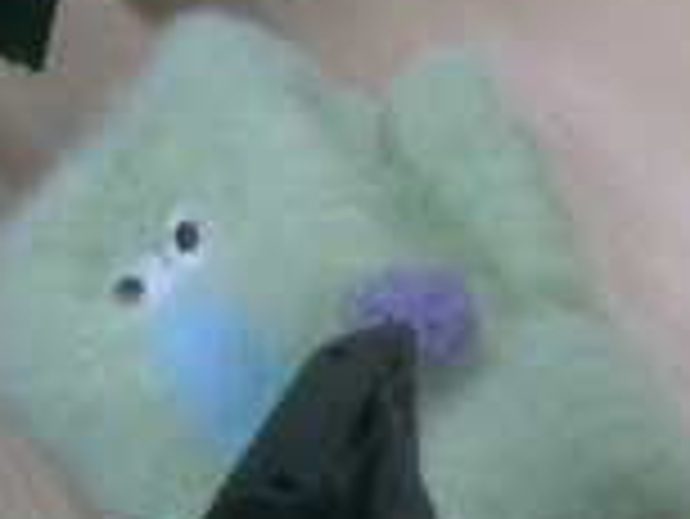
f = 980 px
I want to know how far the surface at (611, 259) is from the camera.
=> 17.2 centimeters from the camera.
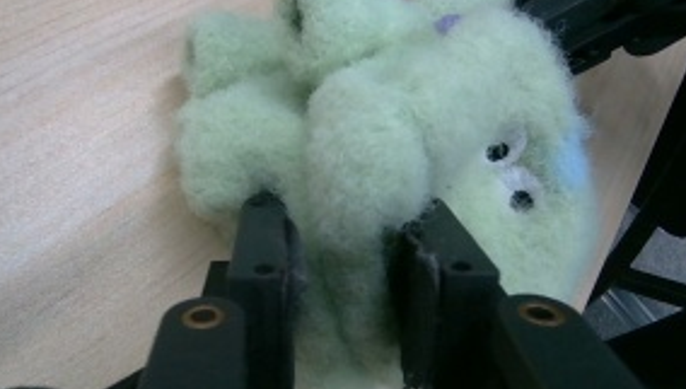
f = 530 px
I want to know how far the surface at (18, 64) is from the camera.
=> 10.4 centimeters from the camera.
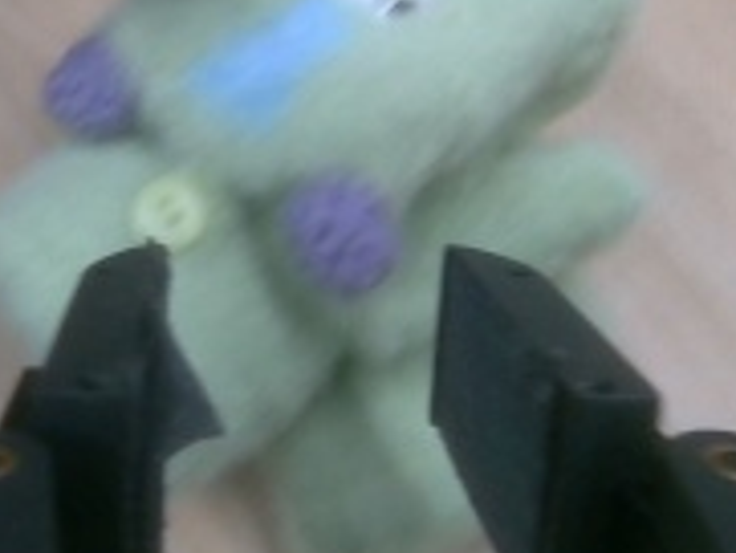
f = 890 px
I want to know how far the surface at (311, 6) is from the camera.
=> 12.9 centimeters from the camera.
